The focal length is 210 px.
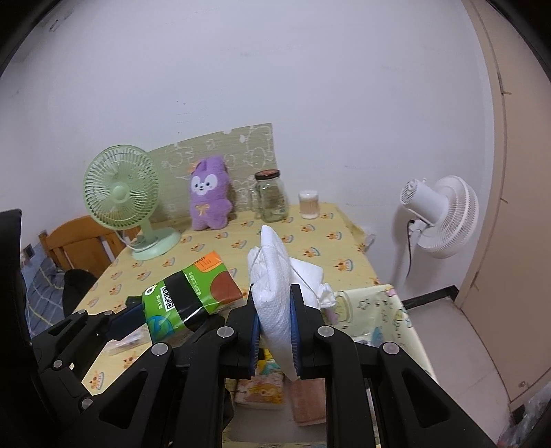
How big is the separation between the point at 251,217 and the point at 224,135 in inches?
11.12

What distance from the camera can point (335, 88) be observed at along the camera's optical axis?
1.731ft

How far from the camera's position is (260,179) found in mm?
564

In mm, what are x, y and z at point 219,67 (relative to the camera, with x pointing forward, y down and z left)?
(490, -531, 171)

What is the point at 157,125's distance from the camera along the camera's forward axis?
1.871 feet

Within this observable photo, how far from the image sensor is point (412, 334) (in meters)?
0.146

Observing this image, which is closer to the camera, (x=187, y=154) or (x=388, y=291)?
(x=388, y=291)

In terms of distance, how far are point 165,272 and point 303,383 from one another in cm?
40.9

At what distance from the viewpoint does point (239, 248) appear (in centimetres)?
51.4

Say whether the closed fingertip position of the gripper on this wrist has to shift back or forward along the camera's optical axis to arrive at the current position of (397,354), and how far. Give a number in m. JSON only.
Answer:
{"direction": "back", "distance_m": 0.069}

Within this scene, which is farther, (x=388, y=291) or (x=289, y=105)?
(x=289, y=105)

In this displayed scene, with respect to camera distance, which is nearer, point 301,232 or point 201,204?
point 301,232

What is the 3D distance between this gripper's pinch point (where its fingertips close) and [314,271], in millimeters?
35

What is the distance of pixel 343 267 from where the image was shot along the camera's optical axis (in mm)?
396

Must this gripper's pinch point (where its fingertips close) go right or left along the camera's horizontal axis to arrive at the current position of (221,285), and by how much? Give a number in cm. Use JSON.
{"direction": "left", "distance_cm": 3.6}

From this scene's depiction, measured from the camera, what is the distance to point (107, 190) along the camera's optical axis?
386 millimetres

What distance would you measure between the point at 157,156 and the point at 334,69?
658mm

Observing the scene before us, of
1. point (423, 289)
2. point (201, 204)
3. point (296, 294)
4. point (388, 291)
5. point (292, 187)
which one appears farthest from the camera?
point (423, 289)

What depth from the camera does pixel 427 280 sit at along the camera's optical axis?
0.945 metres

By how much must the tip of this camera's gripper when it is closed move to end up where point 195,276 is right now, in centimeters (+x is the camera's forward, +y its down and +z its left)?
(1.3, -0.8, 5.7)

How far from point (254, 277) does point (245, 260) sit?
1.121 ft

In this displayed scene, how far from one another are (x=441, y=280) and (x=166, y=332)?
1.359 metres

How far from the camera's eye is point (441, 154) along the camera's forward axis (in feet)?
1.973

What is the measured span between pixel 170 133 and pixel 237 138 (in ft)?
0.767

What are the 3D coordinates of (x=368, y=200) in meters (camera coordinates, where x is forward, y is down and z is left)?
(0.710, -0.135, -0.342)

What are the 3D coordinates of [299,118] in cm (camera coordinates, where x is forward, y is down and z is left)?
(58.2, -36.9, -8.0)

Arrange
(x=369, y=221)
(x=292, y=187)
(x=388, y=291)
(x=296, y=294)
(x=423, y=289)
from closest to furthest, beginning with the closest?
(x=296, y=294), (x=388, y=291), (x=292, y=187), (x=369, y=221), (x=423, y=289)
